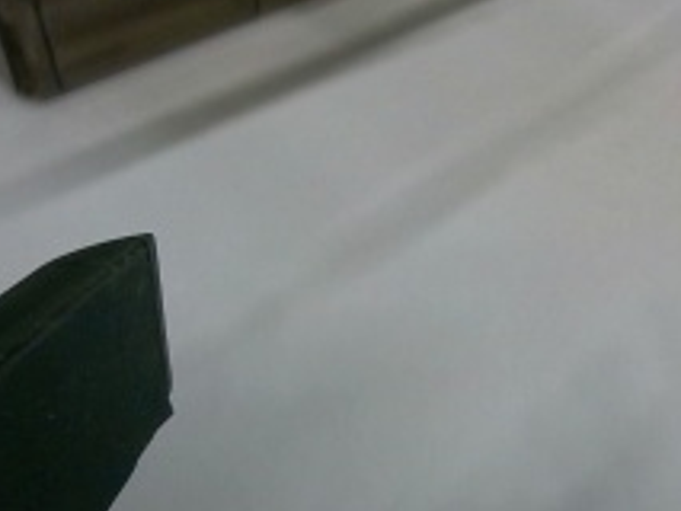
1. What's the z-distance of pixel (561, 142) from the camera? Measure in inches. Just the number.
8.7
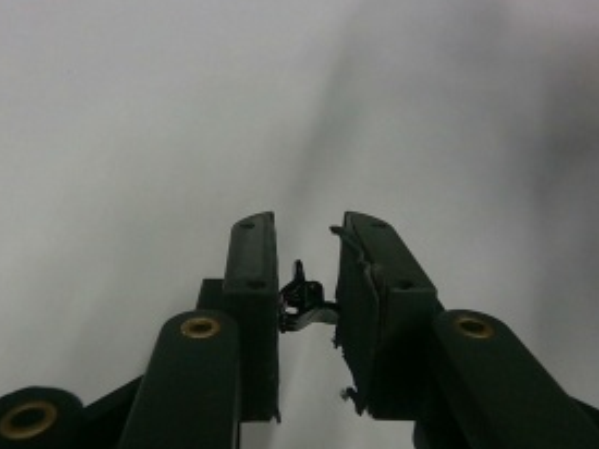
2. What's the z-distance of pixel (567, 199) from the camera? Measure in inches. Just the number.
7.0
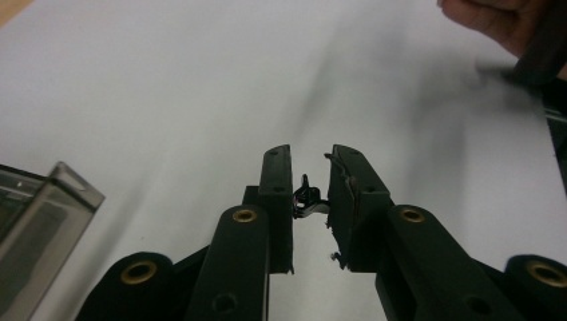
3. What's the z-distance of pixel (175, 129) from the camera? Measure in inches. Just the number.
8.9
